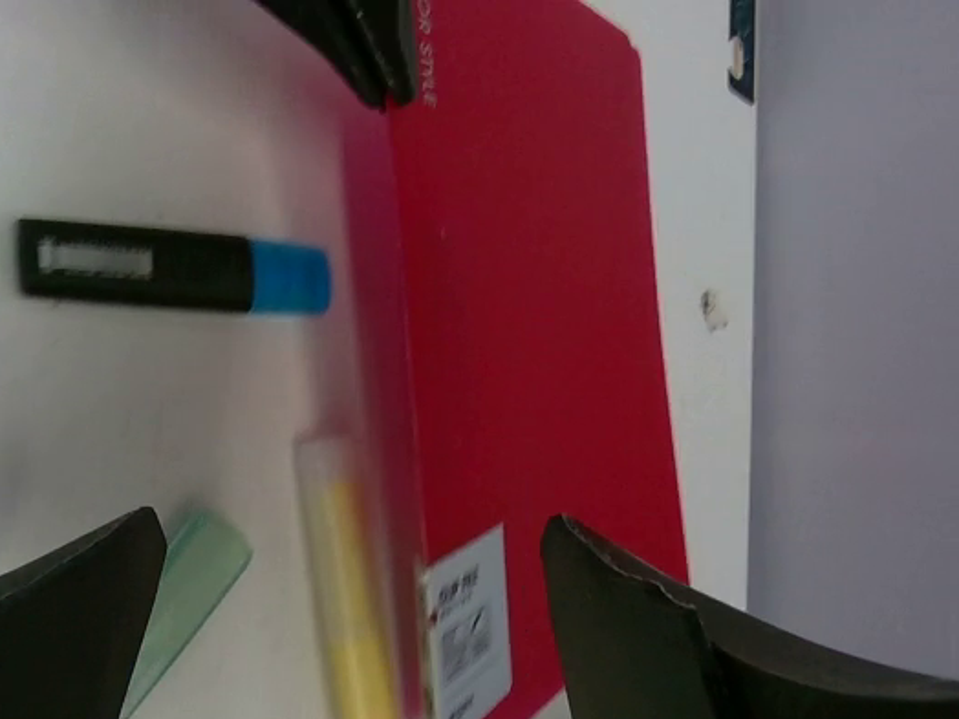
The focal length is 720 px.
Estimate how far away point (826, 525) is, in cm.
44.7
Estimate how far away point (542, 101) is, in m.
0.289
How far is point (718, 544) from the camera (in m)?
0.447
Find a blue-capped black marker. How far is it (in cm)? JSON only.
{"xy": [68, 260], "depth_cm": 21.4}
